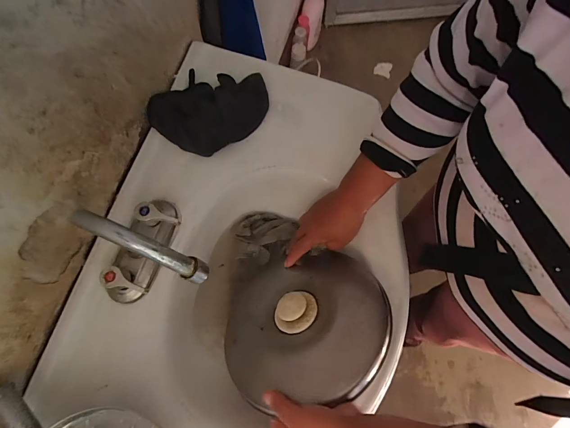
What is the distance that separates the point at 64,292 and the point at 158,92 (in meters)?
0.344

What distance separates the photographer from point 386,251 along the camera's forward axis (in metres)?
0.494

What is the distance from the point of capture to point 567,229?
0.645 feet

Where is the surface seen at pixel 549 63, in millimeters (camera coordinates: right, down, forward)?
(166, -94, 195)

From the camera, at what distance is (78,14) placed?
34.2 centimetres

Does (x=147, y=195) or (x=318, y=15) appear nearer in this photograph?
(x=147, y=195)

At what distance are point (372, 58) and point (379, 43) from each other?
0.091 m

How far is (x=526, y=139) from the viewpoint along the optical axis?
0.694ft

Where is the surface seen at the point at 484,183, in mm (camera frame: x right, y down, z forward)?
(158, -24, 247)

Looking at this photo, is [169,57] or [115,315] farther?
[169,57]

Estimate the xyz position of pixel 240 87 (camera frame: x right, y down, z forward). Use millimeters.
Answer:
(-77, -218, 536)

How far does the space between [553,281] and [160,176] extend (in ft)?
1.627

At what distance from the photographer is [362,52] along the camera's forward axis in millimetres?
1439

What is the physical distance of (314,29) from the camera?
137.3 centimetres

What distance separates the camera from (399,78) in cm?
145.0

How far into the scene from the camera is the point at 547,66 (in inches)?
7.73

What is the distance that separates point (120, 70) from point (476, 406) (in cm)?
141.4

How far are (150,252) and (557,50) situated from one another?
0.326 metres

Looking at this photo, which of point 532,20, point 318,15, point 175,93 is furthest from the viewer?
point 318,15

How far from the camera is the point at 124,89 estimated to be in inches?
17.52

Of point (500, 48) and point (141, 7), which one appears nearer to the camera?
point (500, 48)

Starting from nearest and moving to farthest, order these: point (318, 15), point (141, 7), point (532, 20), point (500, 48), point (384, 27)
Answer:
point (532, 20)
point (500, 48)
point (141, 7)
point (318, 15)
point (384, 27)

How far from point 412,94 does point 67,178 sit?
17.11 inches
